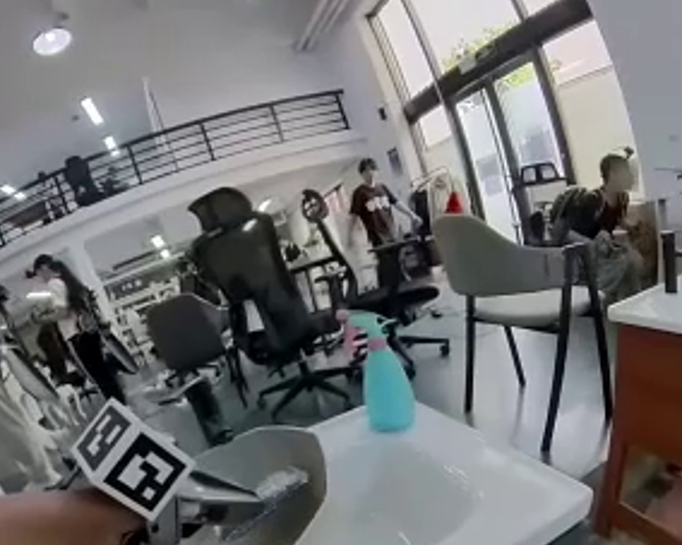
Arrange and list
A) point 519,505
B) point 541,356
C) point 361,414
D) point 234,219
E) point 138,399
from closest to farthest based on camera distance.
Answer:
1. point 519,505
2. point 361,414
3. point 234,219
4. point 541,356
5. point 138,399

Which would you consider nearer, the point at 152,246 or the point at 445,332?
the point at 445,332

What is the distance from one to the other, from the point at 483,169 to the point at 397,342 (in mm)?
3942

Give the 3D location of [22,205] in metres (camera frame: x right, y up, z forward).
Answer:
(-5.197, 1.606, 5.081)

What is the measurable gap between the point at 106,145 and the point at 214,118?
1981mm

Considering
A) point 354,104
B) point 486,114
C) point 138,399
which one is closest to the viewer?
point 138,399

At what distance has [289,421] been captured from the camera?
5.959ft

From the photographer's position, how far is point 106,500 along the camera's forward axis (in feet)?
0.710

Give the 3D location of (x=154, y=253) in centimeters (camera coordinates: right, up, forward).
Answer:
(-322.6, 50.2, 614.7)

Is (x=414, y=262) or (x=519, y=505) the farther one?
(x=414, y=262)

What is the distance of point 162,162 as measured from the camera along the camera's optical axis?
619.6 centimetres

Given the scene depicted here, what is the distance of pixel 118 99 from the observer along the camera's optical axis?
6031 millimetres

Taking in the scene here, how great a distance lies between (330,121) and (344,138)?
50.5 cm

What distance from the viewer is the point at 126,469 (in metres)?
0.218

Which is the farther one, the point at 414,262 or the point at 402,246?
the point at 414,262

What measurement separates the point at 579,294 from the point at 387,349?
923 millimetres

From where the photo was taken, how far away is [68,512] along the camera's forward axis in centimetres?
19.1

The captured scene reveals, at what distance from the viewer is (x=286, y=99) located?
7.068 meters

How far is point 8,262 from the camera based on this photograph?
4.712m

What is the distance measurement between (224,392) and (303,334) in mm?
1284

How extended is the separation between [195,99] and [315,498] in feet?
24.728

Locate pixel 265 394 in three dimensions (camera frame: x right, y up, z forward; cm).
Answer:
(-46.1, -74.6, 215.4)

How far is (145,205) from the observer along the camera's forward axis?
576.9 cm
